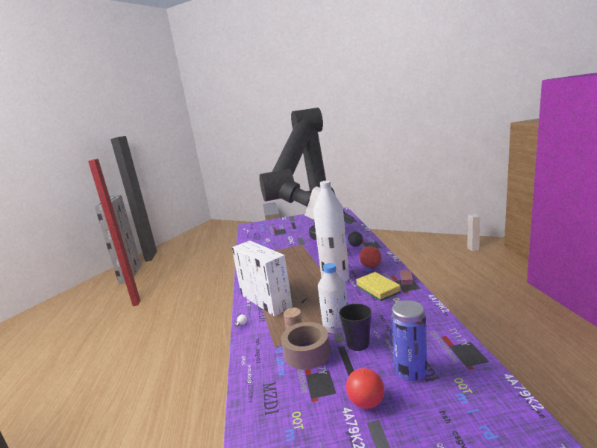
Between the spot at pixel (x=573, y=205) and the bottle at (x=330, y=231), the nearer to the camera turns out to be the bottle at (x=330, y=231).
The cup at (x=356, y=328) and the sponge at (x=378, y=286) differ in depth, and the closer of them is the cup.
Between the spot at pixel (x=242, y=275) and the spot at pixel (x=425, y=343), the one lying at greater depth is the spot at pixel (x=242, y=275).
The picture puts the spot at pixel (x=418, y=309) at a depth of 71.2 cm.
The distance separating the bottle at (x=330, y=231) and the cup at (x=356, y=328) is roughly 34.5 cm.
